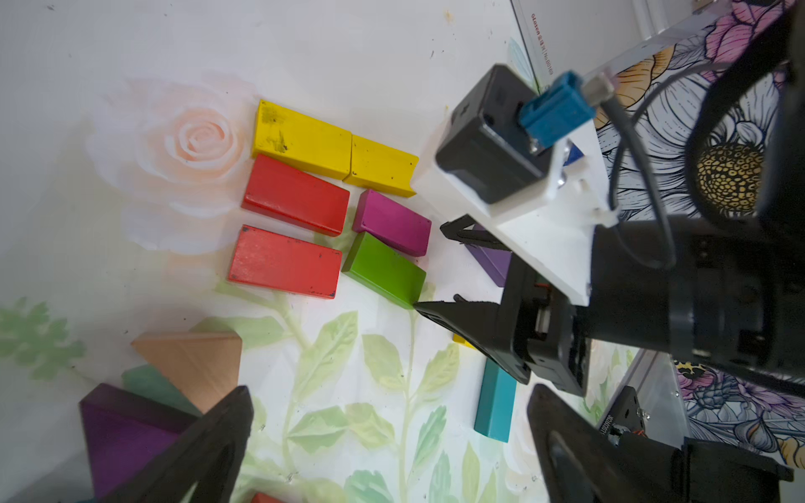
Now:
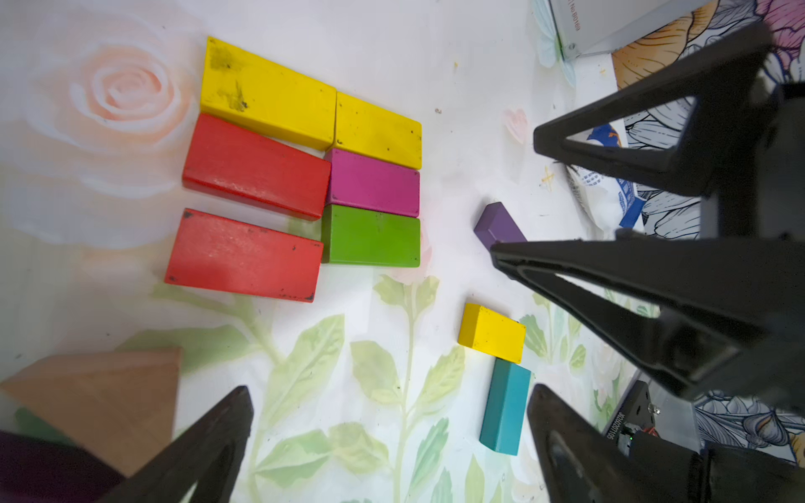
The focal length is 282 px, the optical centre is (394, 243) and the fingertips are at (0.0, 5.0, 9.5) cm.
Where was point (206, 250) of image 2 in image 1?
[257, 256]
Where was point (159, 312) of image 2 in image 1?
[220, 303]
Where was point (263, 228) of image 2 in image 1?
[298, 240]
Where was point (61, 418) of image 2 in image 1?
[168, 369]
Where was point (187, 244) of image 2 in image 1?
[243, 251]
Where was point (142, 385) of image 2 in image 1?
[219, 351]
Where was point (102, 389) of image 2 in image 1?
[194, 352]
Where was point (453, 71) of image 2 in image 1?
[444, 115]
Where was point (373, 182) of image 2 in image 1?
[383, 206]
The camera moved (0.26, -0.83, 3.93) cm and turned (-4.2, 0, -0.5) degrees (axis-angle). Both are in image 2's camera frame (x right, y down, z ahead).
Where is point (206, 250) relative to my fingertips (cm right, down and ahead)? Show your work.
Same point in image 1: (257, 256)
Lens distortion: small
Without the rotation = (257, 256) rotated by (4.2, 0, 0.5) degrees = (257, 234)
Shift in x = 257 - 206 = 51 px
Pixels from centre = 257 - 394 = -137 px
Depth = (focal length * move right - pixels from centre * move ahead) / shift = (282 * 0.26 - (-137) * 3.93) / 51 = (73.32 - (-538.41)) / 51 = 611.73 / 51 = 12.0 cm
Right of the camera = (x - centre x) * depth / focal length = (206 - 394) * 12.0 / 282 = -8.0 cm
Down from the camera = (y - centre y) * depth / focal length = (250 - 243) * 12.0 / 282 = 0.3 cm
From the fingertips = (right, down, depth) - fingertips = (-8.0, 0.3, 12.0) - (0.0, 5.0, 9.5) = (-8.0, -4.7, 2.5) cm
Between the fingers? no
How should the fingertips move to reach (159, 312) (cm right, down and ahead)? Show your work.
Same point in image 1: (220, 303)
Lens distortion: small
Without the rotation = (220, 303) rotated by (4.2, 0, 0.5) degrees = (222, 280)
Shift in x = 222 - 159 = 63 px
Pixels from centre = 222 - 394 = -172 px
Depth = (focal length * move right - pixels from centre * move ahead) / shift = (282 * 0.26 - (-172) * 3.93) / 63 = (73.32 - (-675.96)) / 63 = 749.28 / 63 = 11.9 cm
Right of the camera ~ -9.9 cm
Down from the camera ~ 2.7 cm
From the fingertips = (right, down, depth) - fingertips = (-9.9, 2.7, 11.9) - (0.0, 5.0, 9.5) = (-9.9, -2.3, 2.4) cm
Between the fingers? no
